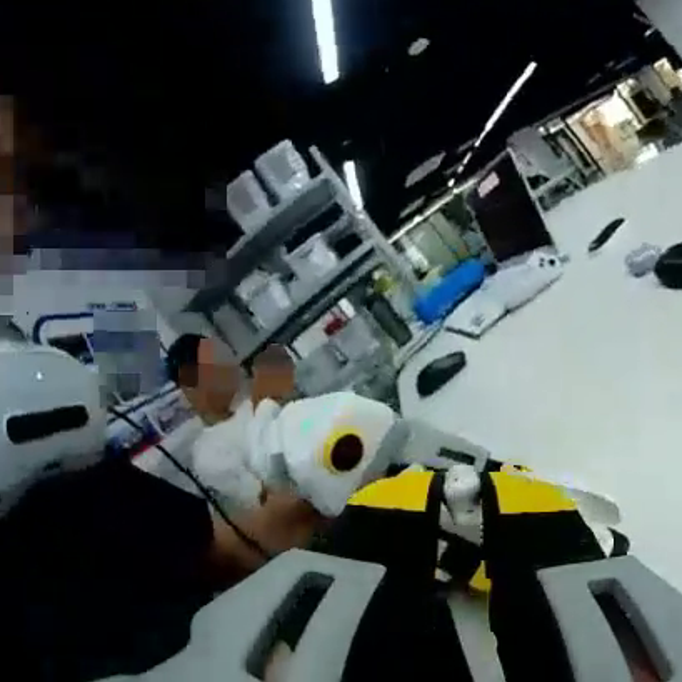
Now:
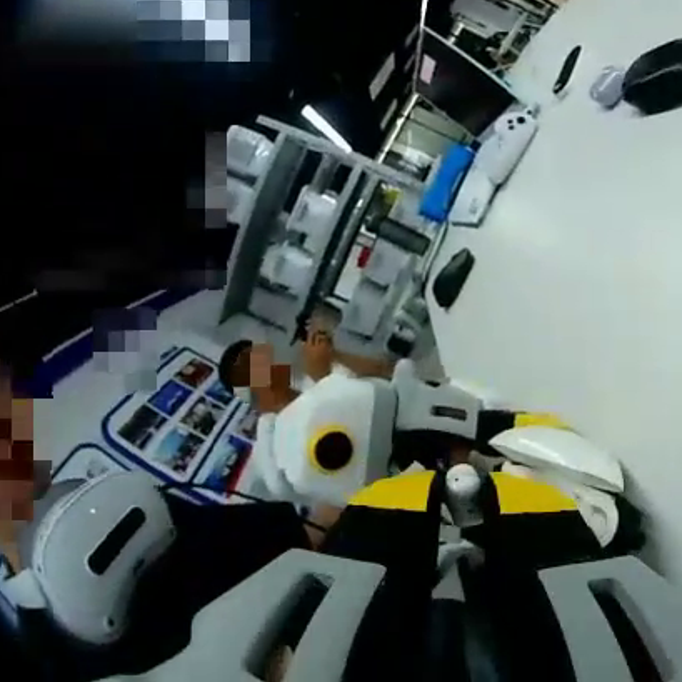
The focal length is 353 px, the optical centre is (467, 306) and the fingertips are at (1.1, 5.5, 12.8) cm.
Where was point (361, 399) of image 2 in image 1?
[380, 416]
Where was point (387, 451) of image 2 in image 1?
[383, 472]
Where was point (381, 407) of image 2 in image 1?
[393, 431]
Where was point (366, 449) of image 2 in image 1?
[369, 463]
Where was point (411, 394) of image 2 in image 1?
[419, 433]
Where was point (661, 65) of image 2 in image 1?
out of view
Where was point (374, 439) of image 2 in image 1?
[377, 458]
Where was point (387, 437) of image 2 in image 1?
[390, 461]
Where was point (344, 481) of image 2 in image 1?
[345, 483]
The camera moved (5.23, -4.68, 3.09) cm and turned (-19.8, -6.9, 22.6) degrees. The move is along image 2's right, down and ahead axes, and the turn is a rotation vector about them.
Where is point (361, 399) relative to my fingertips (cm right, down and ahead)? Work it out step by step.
Same point in image 1: (380, 416)
Lens distortion: small
With the camera's turn undone = (380, 416) rotated by (19.8, 6.9, -22.6) degrees = (449, 308)
Parallax in y = 308 − 399 = -91 px
Pixels from centre = 308 − 306 = 2 px
Depth = (focal length × move down − pixels from centre × move ahead) ÷ parallax = (353 × (-4.68) − 2 × 3.09) ÷ (-91) = (-1652.04 − 6.18) ÷ (-91) = -1658.22 ÷ (-91) = 18.2 cm
Right of the camera ≈ -5.8 cm
Down from the camera ≈ 5.1 cm
Offset = (right, down, depth) − fingertips = (-5.8, 5.1, 18.2) − (1.1, 5.5, 12.8) = (-6.9, -0.4, 5.4) cm
Is that point where the fingertips would close? no
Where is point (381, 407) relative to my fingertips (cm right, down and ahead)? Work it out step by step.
Same point in image 1: (393, 431)
Lens distortion: small
With the camera's turn undone = (393, 431) rotated by (19.8, 6.9, -22.6) degrees = (466, 315)
Parallax in y = 315 − 407 = -92 px
Pixels from centre = 315 − 306 = 9 px
Depth = (focal length × move down − pixels from centre × move ahead) ÷ parallax = (353 × (-4.68) − 9 × 3.09) ÷ (-92) = (-1652.04 − 27.81) ÷ (-92) = -1679.85 ÷ (-92) = 18.3 cm
Right of the camera ≈ -4.7 cm
Down from the camera ≈ 5.5 cm
Offset = (right, down, depth) − fingertips = (-4.7, 5.5, 18.3) − (1.1, 5.5, 12.8) = (-5.8, 0.0, 5.5) cm
Is that point where the fingertips would close? no
